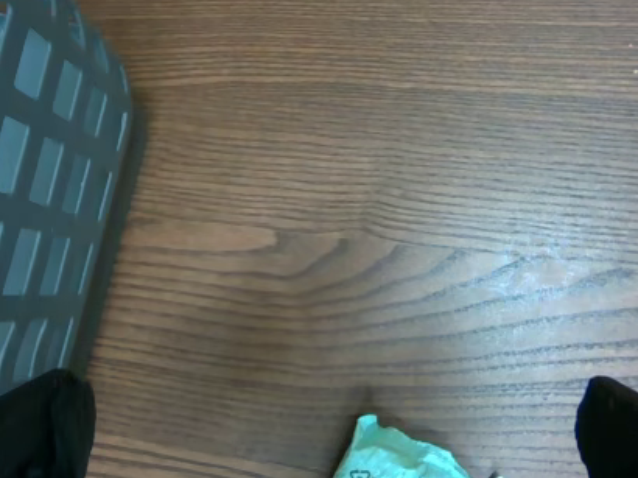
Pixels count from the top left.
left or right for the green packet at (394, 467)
Confirmed: right.
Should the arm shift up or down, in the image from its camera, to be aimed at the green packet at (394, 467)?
Head down to aim at the green packet at (394, 467).
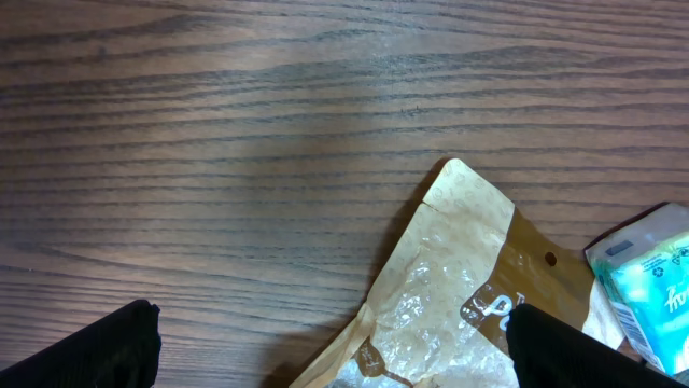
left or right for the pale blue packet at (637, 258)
Confirmed: right.
